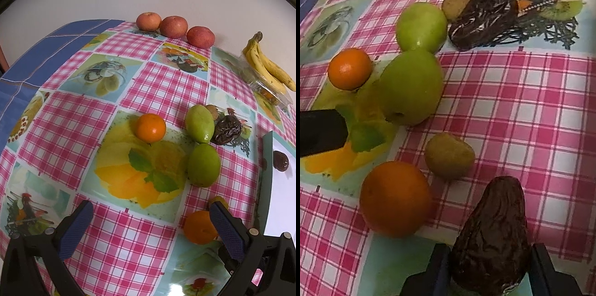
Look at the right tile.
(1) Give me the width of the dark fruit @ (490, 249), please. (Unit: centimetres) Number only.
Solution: 2.9
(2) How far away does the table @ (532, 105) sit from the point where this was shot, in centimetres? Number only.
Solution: 14.8
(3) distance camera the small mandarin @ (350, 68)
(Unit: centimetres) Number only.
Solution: 16.9
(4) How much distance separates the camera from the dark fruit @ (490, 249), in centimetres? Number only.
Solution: 10.0
